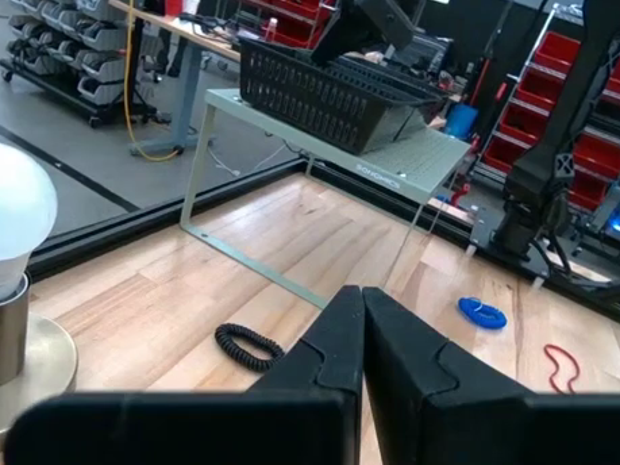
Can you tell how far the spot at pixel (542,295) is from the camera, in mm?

Approximately 618 mm.

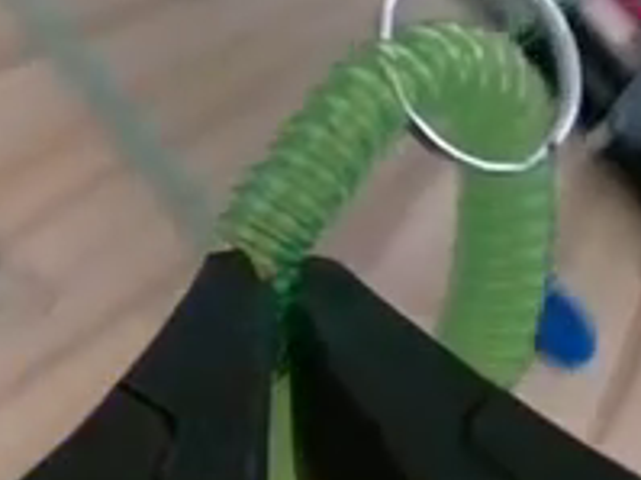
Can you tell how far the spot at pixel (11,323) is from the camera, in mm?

Approximately 307 mm.

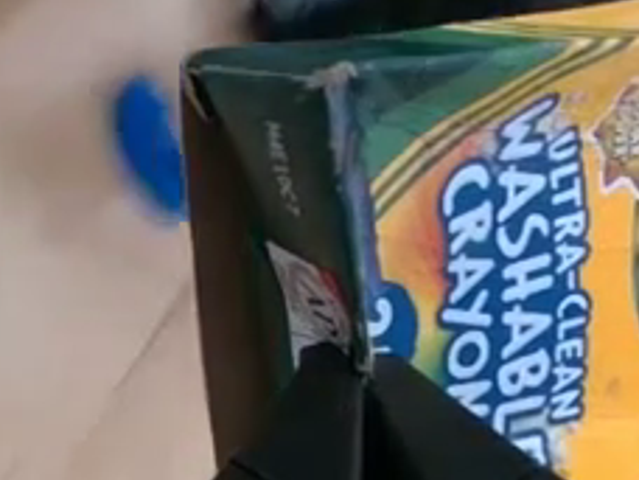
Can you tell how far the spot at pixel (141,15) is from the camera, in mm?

Approximately 393 mm.

